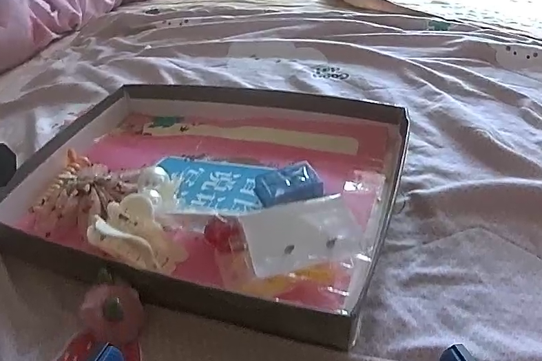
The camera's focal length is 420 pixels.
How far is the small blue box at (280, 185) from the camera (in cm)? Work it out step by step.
Real size ~ 4.7 cm
Edges: (253, 191), (319, 177)
Size in the image = sqrt((319 - 253)**2 + (191 - 177)**2) = 67 px
Distance = focal length * real size / size in the image = 420 * 4.7 / 67 = 29.5 cm
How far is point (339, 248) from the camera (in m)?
0.24
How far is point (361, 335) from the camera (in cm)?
22.6
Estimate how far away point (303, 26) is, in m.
0.62
